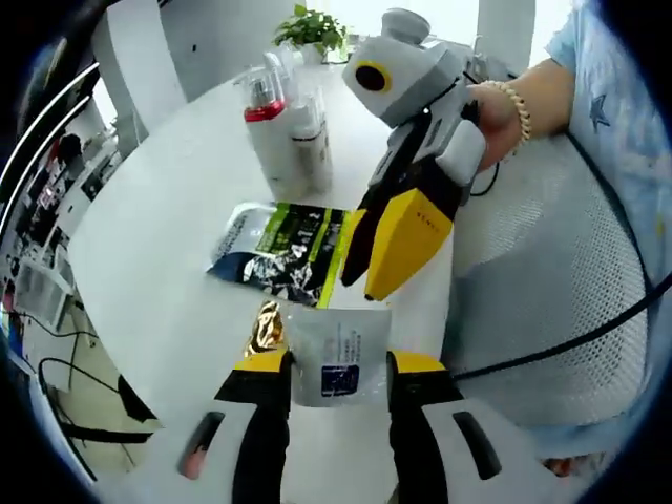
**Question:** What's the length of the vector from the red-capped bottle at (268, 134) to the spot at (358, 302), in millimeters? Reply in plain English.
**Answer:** The direct distance between the red-capped bottle at (268, 134) and the spot at (358, 302) works out to 189 mm.

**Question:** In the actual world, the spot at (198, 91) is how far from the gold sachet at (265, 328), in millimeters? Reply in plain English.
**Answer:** The direct distance between the spot at (198, 91) and the gold sachet at (265, 328) works out to 3505 mm.

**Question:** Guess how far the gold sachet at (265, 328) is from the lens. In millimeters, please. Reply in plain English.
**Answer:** The image puts the gold sachet at (265, 328) at a depth of 195 mm.

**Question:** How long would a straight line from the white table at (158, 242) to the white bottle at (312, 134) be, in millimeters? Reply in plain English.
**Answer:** The estimated distance from the white bottle at (312, 134) to the white table at (158, 242) is 289 mm.

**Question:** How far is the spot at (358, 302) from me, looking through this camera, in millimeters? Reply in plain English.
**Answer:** From the lens, the spot at (358, 302) is about 204 mm away.

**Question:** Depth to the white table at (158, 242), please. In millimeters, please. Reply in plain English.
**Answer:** Looking through the camera, the white table at (158, 242) is about 269 mm away.

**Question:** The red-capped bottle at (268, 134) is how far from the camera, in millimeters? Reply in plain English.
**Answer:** The red-capped bottle at (268, 134) sits 195 mm from the camera.

